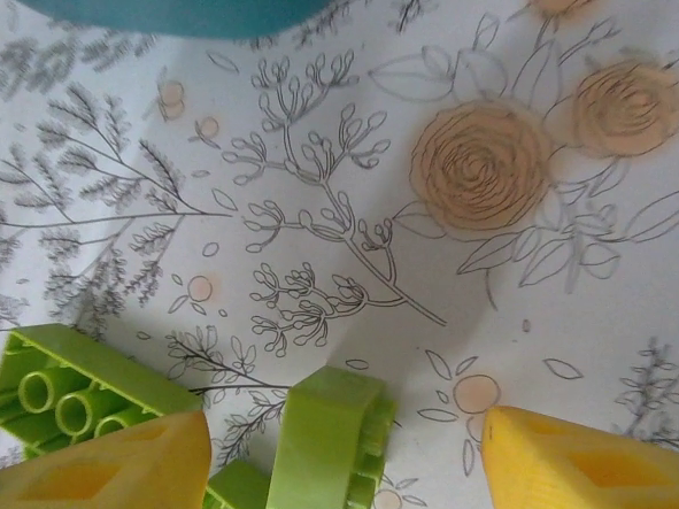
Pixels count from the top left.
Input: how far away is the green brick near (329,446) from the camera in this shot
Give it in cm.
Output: 10.5 centimeters.
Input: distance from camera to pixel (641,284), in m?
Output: 0.118 meters.
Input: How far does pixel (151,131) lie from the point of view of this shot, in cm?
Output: 16.0 centimeters.
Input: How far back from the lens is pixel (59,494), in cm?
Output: 6.8 centimeters.
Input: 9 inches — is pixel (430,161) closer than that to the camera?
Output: Yep.
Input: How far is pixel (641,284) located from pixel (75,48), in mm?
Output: 207 millimeters.
